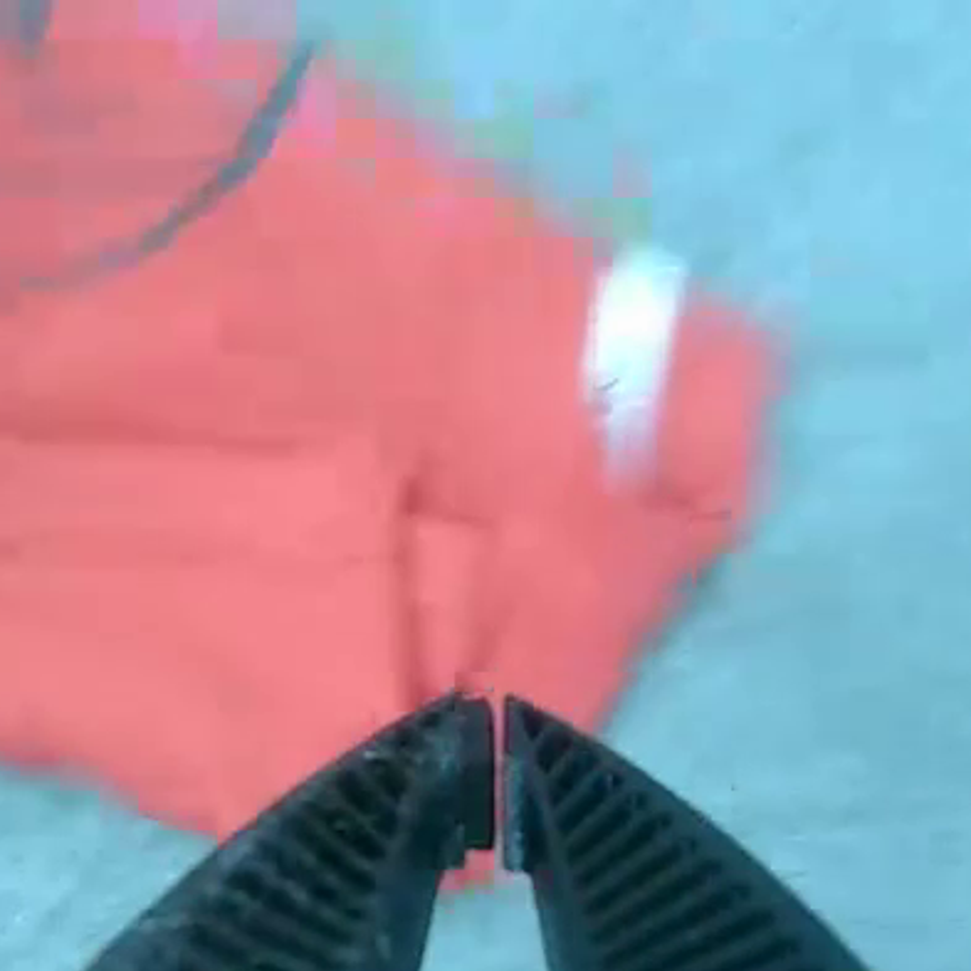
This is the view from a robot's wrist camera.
the white label seen at <636, 359> width across = 0.7 inches
depth at the red shirt seen at <255, 520> = 8.5 inches
length (the white label seen at <636, 359>) = 1.6 inches
